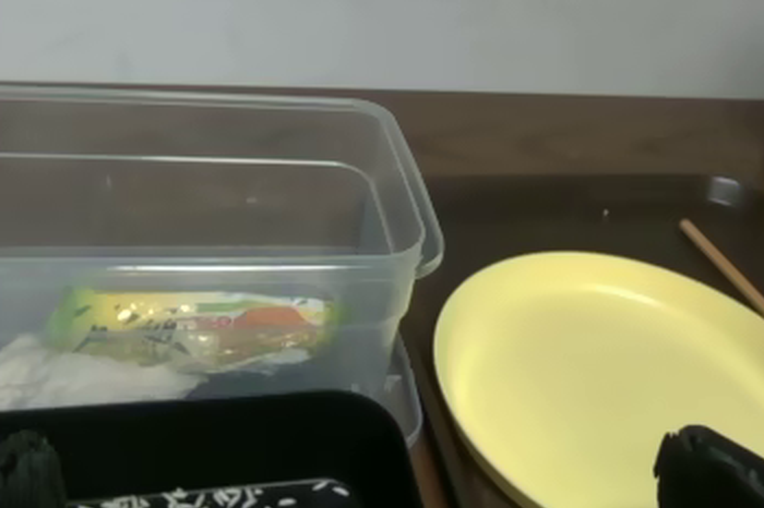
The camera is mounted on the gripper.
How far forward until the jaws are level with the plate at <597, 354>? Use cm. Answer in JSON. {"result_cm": 21.4}
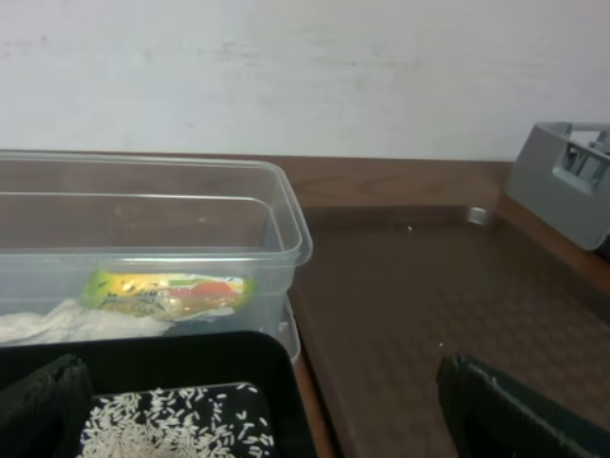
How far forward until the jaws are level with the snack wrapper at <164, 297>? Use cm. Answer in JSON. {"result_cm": 18.2}
